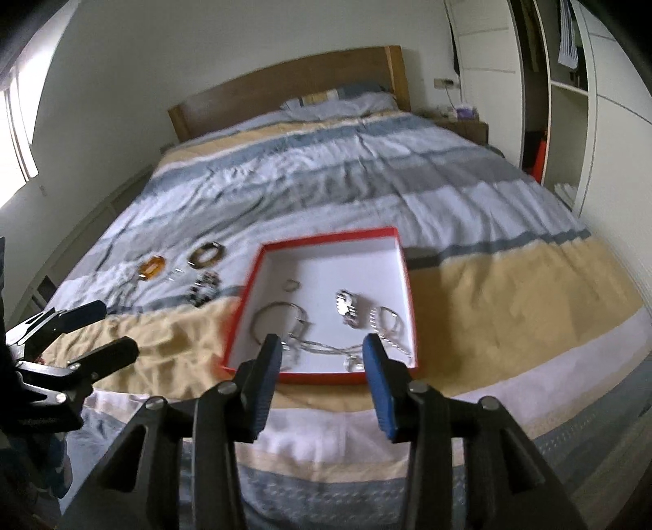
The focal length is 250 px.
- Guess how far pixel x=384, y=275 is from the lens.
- Roughly 326 mm from the viewpoint.
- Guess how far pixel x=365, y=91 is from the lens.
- Roughly 1349 mm from the viewpoint.
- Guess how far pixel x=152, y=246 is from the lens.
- Roughly 570 mm from the viewpoint.
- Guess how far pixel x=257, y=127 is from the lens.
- Roughly 1332 mm from the viewpoint.
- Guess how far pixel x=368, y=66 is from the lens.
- Roughly 1299 mm from the viewpoint.
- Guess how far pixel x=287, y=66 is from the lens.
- Roughly 1311 mm from the viewpoint.
